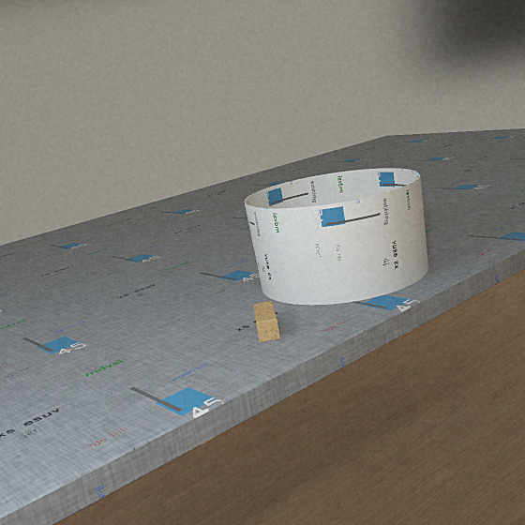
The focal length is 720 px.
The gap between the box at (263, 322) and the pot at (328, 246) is 5.0 centimetres.
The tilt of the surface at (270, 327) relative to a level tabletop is 90 deg.
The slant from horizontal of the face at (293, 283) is 89 deg.
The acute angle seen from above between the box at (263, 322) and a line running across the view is 87 deg.
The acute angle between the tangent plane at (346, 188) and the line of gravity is 1 deg.
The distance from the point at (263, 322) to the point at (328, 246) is 13.2 centimetres.
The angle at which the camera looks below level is 15 deg.
